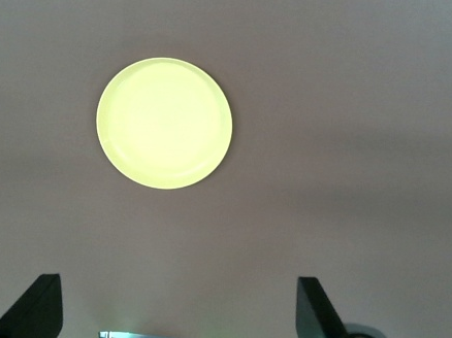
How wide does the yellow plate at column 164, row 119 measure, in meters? 0.187 meters
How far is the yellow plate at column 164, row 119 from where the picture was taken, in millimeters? 557 millimeters
